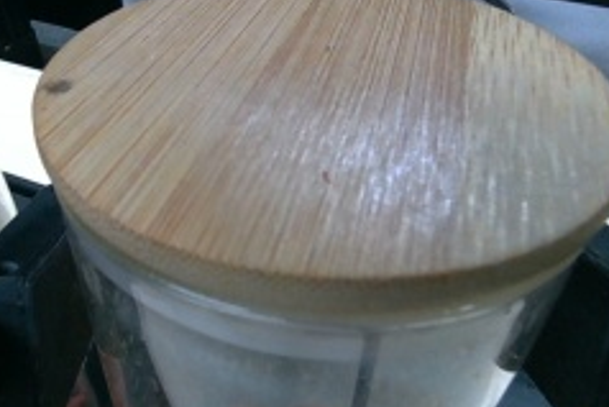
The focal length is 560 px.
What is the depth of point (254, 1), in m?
0.088
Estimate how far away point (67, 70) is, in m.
0.071
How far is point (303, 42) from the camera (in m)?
0.077
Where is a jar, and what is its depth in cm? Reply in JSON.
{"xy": [336, 149], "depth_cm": 5.8}
